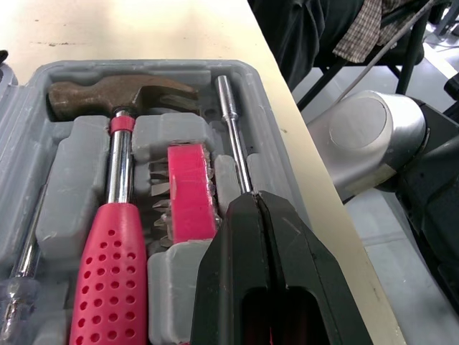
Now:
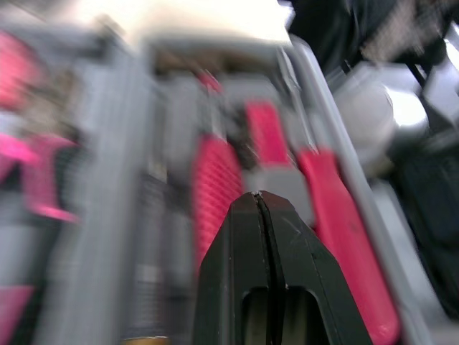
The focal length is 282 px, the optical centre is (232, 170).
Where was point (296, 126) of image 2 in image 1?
[231, 171]
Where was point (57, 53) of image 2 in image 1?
out of view
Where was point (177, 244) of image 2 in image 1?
out of view
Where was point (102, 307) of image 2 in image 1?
out of view
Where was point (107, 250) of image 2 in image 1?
out of view
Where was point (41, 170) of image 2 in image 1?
out of view
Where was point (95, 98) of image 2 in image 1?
out of view
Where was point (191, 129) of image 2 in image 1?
[86, 190]
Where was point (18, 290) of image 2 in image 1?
out of view
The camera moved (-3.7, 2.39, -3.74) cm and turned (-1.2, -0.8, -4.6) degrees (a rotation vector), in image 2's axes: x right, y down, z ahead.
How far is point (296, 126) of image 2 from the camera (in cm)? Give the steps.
Match in image 1: (231, 171)
Lens distortion: small
With the camera's turn undone = (231, 171) rotated by (1.2, 0.8, 4.6) degrees = (235, 165)
Parallax in x = 235 - 296 = -61 px
Pixels from centre = 235 - 232 = 3 px
Depth = (focal length · move right - pixels from centre · move ahead) / parallax = (282 · (-3.7) - 3 · (-3.74)) / (-61) = (-1043.4 - (-11.22)) / (-61) = -1032.18 / (-61) = 16.9 cm
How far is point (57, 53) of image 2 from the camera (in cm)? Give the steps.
Match in image 1: out of view, so can't triangulate
Estimated depth ≈ 17.7 cm
